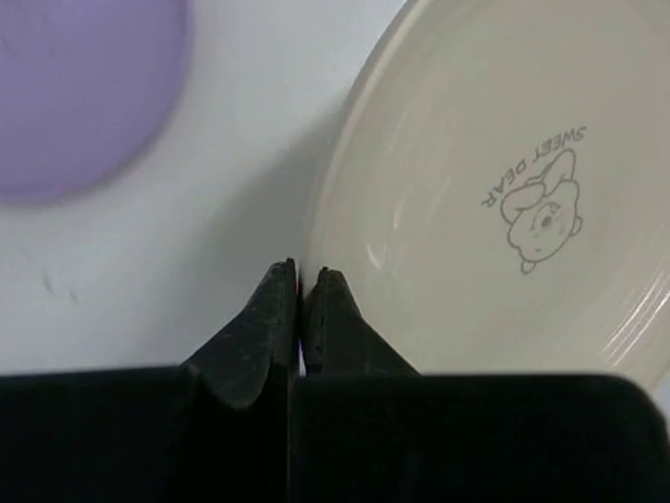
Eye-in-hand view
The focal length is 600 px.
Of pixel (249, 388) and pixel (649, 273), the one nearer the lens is pixel (249, 388).
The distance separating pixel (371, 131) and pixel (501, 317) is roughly 9.1 cm.
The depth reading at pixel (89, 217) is 34.7 cm.
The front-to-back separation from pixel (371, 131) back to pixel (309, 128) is 19.3 cm.
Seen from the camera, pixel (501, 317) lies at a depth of 20.4 cm.
